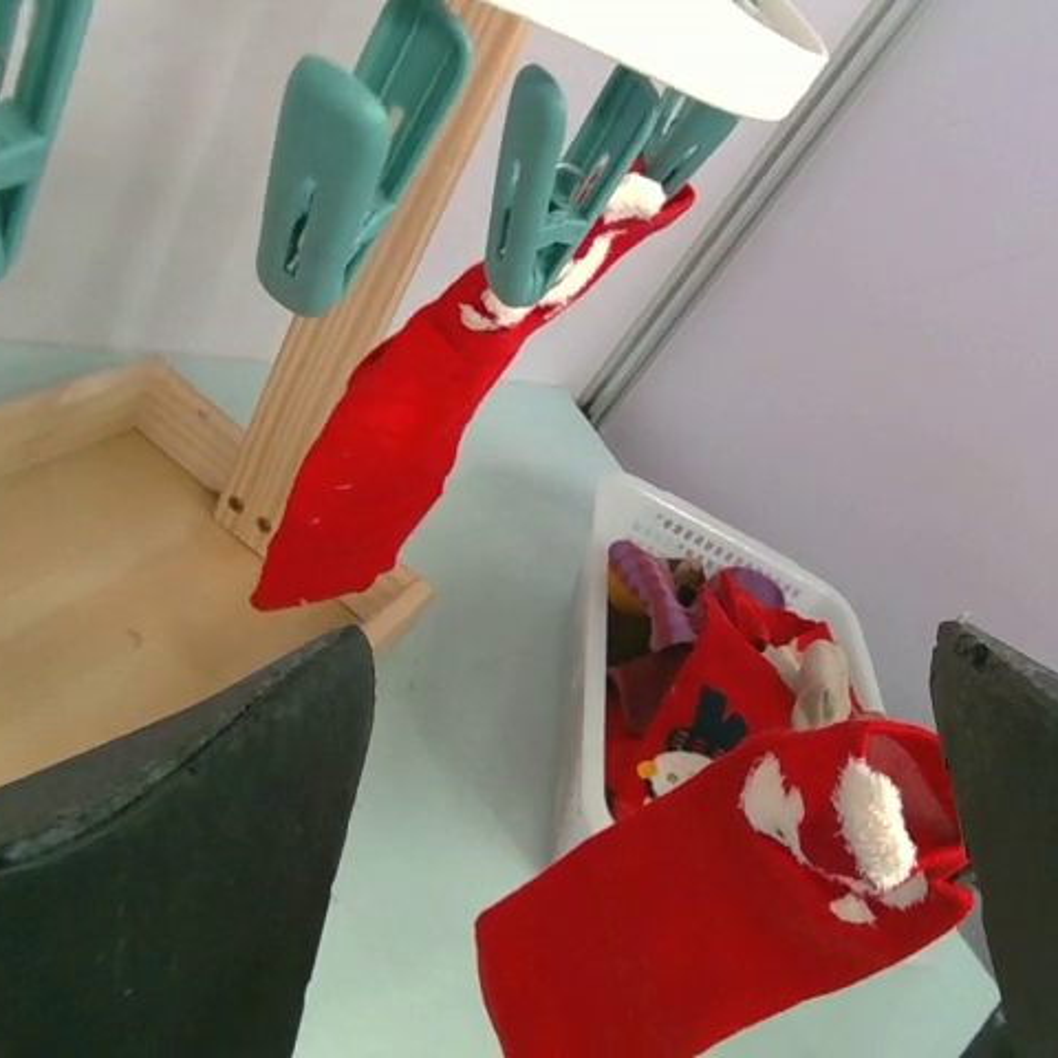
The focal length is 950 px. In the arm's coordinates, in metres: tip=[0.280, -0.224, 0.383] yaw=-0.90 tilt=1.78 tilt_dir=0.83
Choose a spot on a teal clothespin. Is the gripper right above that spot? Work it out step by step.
Teal clothespin: at (362, 120)
Where the gripper would land: below the image
Offset right in the image ≈ -0.072 m
Offset up in the image ≈ 0.023 m
Image right, in the arm's axes = (cos(yaw), sin(yaw)) = (cos(-0.90), sin(-0.90)) = (0.622, -0.783)
Image up, in the arm's axes = (-sin(yaw), cos(yaw)) = (0.783, 0.622)
Move = offset right × image right + offset up × image up = -0.072 × (0.622, -0.783) + 0.023 × (0.783, 0.622) = (-0.027, 0.071) m
Goal = tip + move = (0.280, -0.224) + (-0.027, 0.071) = (0.253, -0.153) m
Distance to move = √((-0.027)² + 0.071²) = 0.076 m
Lined up (within 0.02 m)? 0.076 ≥ 0.02, so no
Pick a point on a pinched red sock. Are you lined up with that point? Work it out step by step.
Pinched red sock: at (737, 902)
Where the gripper would land: below the image
Offset right in the image ≈ 0.106 m
Offset up in the image ≈ 0.054 m
Image right, in the arm's axes = (cos(yaw), sin(yaw)) = (cos(-0.90), sin(-0.90)) = (0.622, -0.783)
Image up, in the arm's axes = (-sin(yaw), cos(yaw)) = (0.783, 0.622)
Move = offset right × image right + offset up × image up = 0.106 × (0.622, -0.783) + 0.054 × (0.783, 0.622) = (0.108, -0.049) m
Goal = tip + move = (0.280, -0.224) + (0.108, -0.049) = (0.388, -0.273) m
Distance to move = √(0.108² + (-0.049)²) = 0.119 m
Lined up (within 0.02 m)? 0.119 ≥ 0.02, so no
